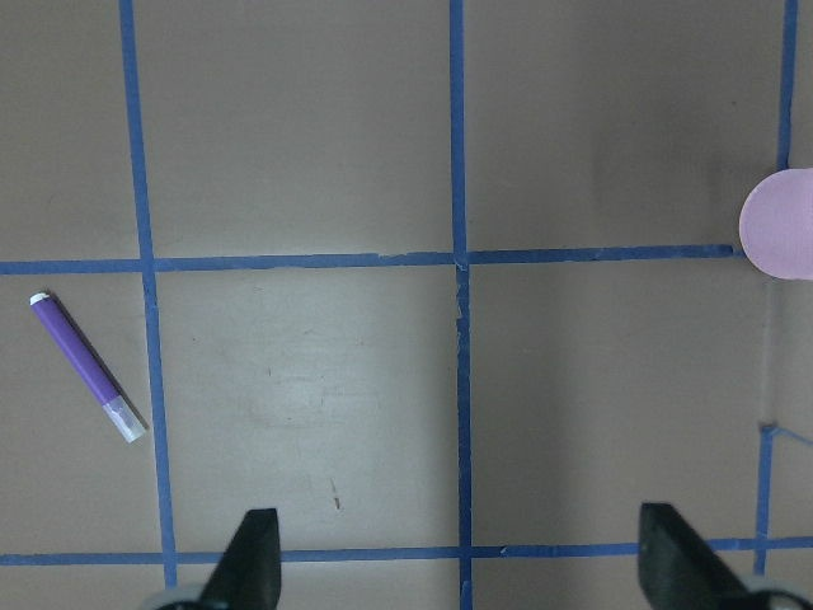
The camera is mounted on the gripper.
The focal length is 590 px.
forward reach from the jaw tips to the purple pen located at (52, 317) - 29.2 cm
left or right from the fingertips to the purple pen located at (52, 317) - left
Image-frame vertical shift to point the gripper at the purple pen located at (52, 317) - up
